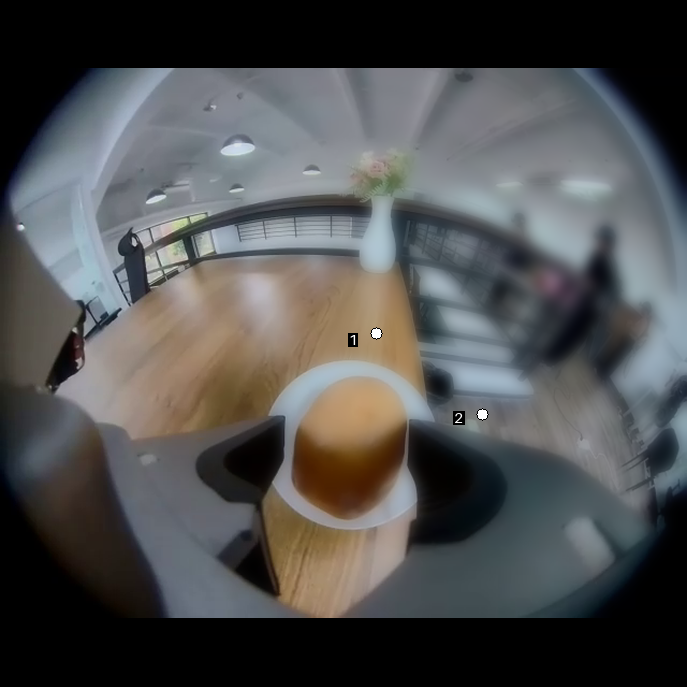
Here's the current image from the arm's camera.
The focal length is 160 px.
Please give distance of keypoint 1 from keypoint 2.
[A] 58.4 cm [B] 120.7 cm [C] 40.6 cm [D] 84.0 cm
[B] 120.7 cm
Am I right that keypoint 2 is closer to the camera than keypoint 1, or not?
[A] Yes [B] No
[B] No
